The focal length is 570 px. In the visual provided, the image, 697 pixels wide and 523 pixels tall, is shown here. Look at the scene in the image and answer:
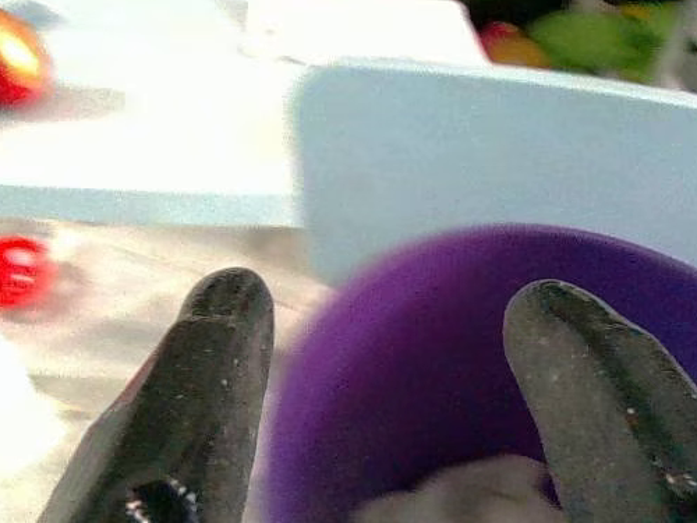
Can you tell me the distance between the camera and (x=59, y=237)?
1151mm

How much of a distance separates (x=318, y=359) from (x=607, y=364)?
0.241 m

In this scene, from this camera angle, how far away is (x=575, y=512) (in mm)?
79

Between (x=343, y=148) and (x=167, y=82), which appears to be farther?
(x=167, y=82)

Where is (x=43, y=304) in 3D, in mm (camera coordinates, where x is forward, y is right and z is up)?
(1035, -552, -78)

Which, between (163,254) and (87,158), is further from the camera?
(163,254)

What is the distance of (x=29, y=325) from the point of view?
1.002 m

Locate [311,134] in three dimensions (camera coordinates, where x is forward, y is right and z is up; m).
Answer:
(0.418, -0.027, 0.094)

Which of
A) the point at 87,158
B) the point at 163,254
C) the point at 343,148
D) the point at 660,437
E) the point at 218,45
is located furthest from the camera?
the point at 163,254

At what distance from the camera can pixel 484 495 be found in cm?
45.5

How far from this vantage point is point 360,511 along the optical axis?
0.444 meters

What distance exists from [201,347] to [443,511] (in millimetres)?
428

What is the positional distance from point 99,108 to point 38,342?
52.2 centimetres

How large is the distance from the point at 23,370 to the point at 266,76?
0.641 meters

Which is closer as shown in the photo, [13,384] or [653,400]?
[653,400]

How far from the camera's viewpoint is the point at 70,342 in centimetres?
98.0

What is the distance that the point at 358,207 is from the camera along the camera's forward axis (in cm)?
45.1

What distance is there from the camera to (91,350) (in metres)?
0.969

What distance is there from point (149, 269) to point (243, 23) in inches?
20.27

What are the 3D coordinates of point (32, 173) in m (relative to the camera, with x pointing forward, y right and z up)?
(0.563, -0.312, 0.087)

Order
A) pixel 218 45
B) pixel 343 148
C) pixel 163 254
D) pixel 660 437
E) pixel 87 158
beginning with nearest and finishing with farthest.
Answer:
pixel 660 437 < pixel 343 148 < pixel 87 158 < pixel 218 45 < pixel 163 254

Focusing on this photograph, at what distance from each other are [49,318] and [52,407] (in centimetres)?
18.5

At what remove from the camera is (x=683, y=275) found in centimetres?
32.3
